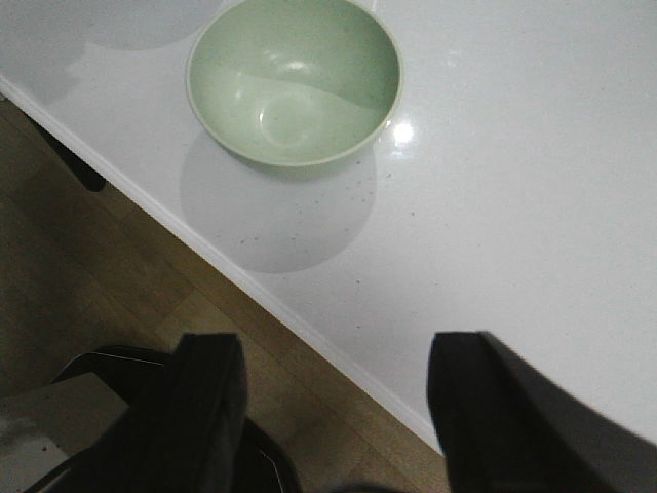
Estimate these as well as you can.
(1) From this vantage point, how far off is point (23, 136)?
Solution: Looks like 1.293 m.
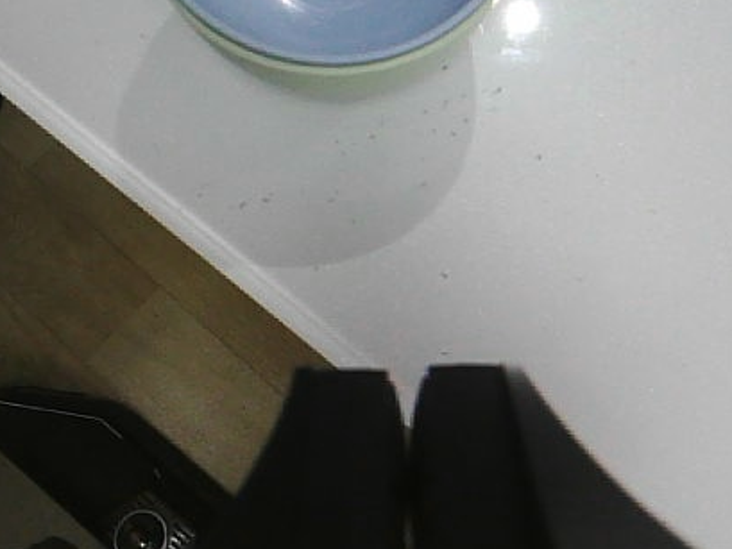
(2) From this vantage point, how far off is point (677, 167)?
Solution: Looks like 0.338 m.
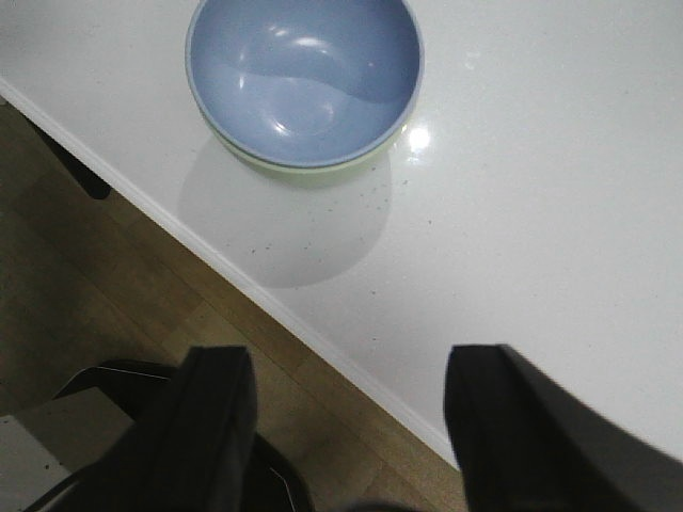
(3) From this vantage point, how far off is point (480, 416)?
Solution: Looks like 0.090 m.
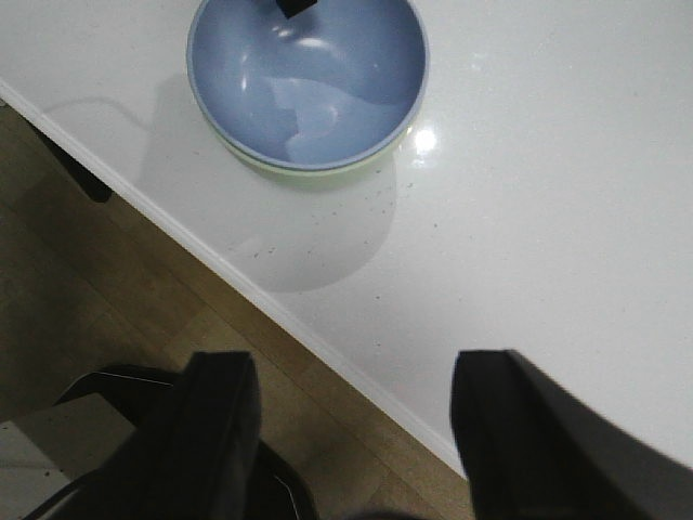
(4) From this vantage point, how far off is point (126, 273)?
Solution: Looks like 1.178 m.
